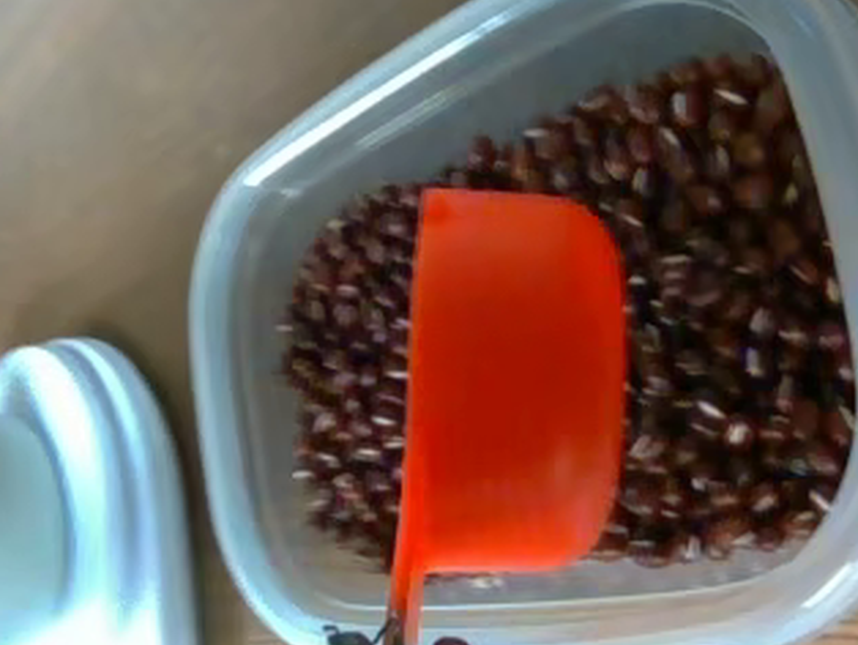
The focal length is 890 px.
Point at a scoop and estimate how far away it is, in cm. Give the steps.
Pixel: (517, 274)
Opposite edges: (408, 424), (620, 439)
Span in the image = sqrt((620 - 408)^2 + (439 - 424)^2) = 213 px
Physical span: about 2.7 cm
Depth = focal length * physical span / span in the image = 890 * 2.7 / 213 = 11.3 cm
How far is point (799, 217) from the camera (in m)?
0.151
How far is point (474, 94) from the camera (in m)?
0.175
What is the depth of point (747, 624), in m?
0.126
